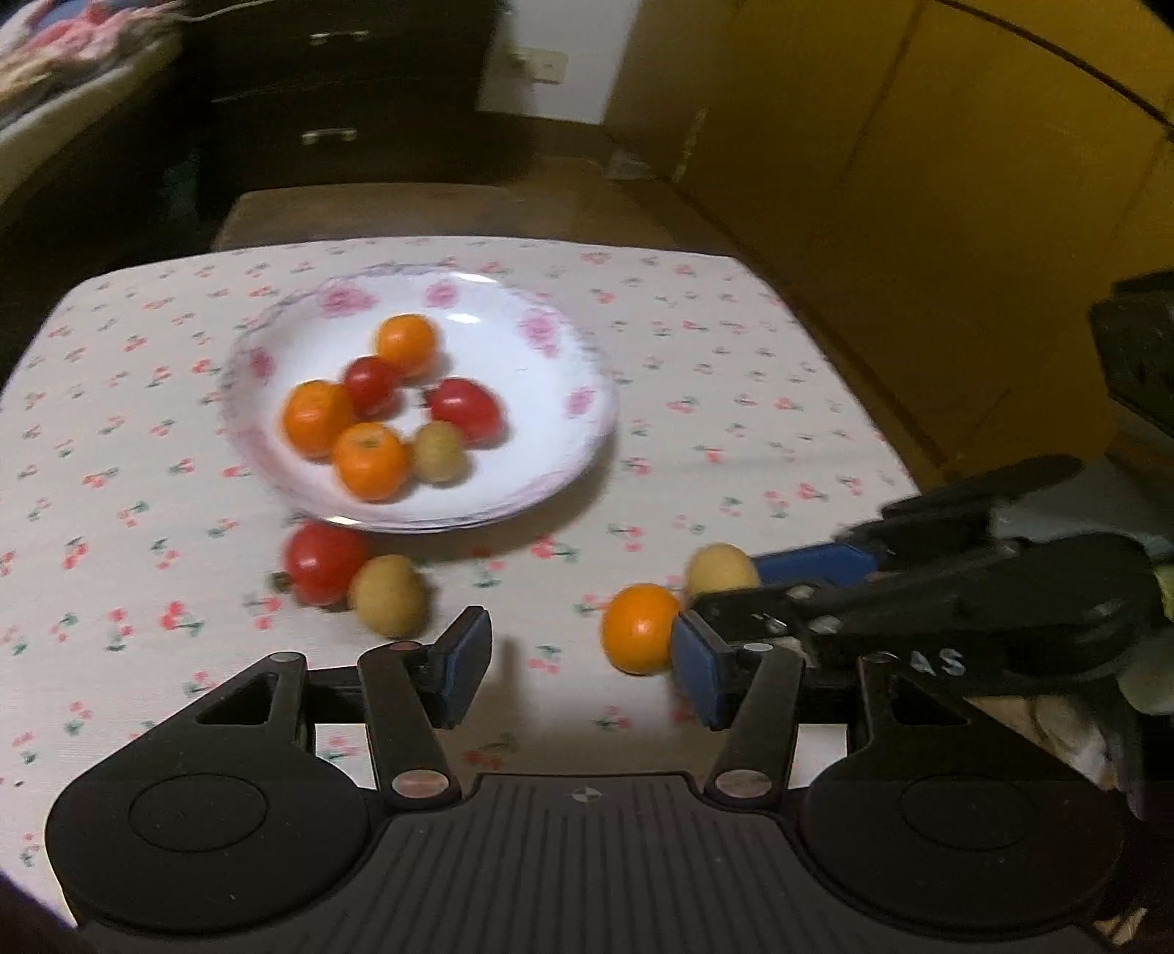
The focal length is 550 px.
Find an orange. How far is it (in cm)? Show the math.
Position in the image: (637, 617)
Edge pixels: (628, 673), (646, 583)
Size in pixels = √((646 - 628)² + (673 - 583)²) = 92 px
Real size ≈ 3.5 cm
Depth = focal length × real size / size in pixels = 550 × 3.5 / 92 = 20.9 cm
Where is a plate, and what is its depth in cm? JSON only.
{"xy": [507, 339], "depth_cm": 29.8}
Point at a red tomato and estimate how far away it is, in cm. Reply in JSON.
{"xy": [323, 555], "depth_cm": 17.9}
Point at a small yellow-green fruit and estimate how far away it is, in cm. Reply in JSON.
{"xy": [389, 594], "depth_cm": 18.0}
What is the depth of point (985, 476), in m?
0.172
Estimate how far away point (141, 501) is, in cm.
18.8
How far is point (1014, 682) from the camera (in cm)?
8.5
